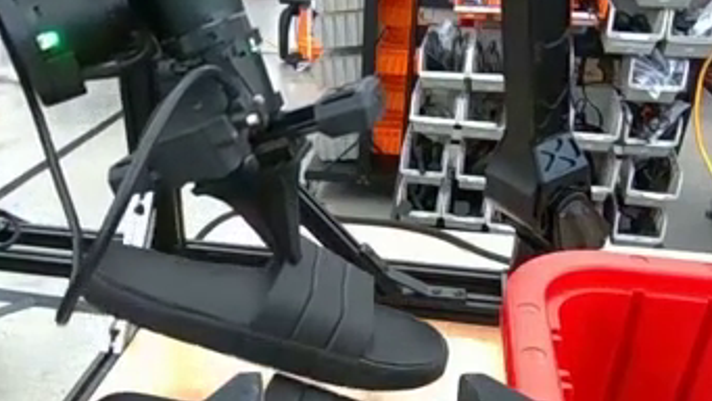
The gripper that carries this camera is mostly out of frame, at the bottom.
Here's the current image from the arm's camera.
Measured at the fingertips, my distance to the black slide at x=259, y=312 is 345 mm.
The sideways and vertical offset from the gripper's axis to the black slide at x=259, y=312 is 34 mm to the left and 121 mm down.
